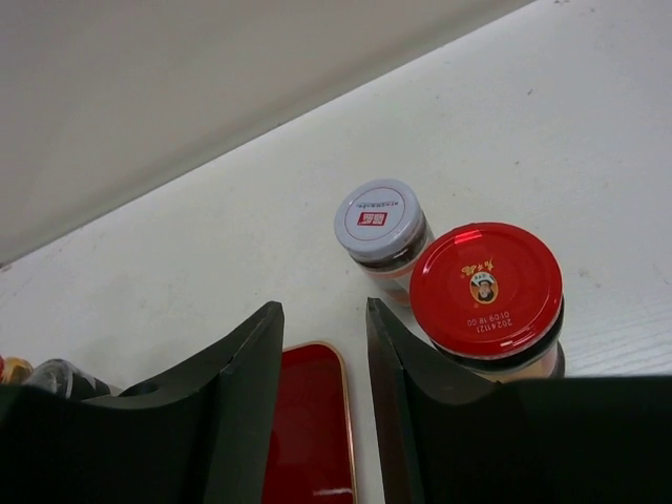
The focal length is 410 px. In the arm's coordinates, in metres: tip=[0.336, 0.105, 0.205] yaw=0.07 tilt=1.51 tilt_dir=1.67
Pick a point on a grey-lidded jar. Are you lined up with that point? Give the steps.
Grey-lidded jar: pixel (381, 226)
Spot straight below the gripper: (453, 425)
Offset right in the image ≈ -0.005 m
Offset up in the image ≈ 0.108 m
Image right, in the arm's axes = (cos(yaw), sin(yaw)) = (cos(0.07), sin(0.07)) = (0.998, 0.070)
Image up, in the arm's axes = (-sin(yaw), cos(yaw)) = (-0.070, 0.998)
Move = offset right * image right + offset up * image up = -0.005 * (0.998, 0.070) + 0.108 * (-0.070, 0.998) = (-0.013, 0.107) m
Target = tip + move = (0.336, 0.105) + (-0.013, 0.107) = (0.323, 0.212) m
Length of the move = sqrt((-0.013)^2 + 0.107^2) = 0.108 m
Lined up (within 0.02 m)? 0.108 >= 0.02, so no
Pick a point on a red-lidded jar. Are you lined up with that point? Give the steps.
Red-lidded jar: pixel (486, 284)
Spot straight below the gripper: (453, 425)
Offset right in the image ≈ 0.053 m
Offset up in the image ≈ 0.025 m
Image right, in the arm's axes = (cos(yaw), sin(yaw)) = (cos(0.07), sin(0.07)) = (0.998, 0.070)
Image up, in the arm's axes = (-sin(yaw), cos(yaw)) = (-0.070, 0.998)
Move = offset right * image right + offset up * image up = 0.053 * (0.998, 0.070) + 0.025 * (-0.070, 0.998) = (0.051, 0.029) m
Target = tip + move = (0.336, 0.105) + (0.051, 0.029) = (0.387, 0.134) m
Length of the move = sqrt(0.051^2 + 0.029^2) = 0.059 m
Lined up (within 0.02 m)? 0.059 >= 0.02, so no
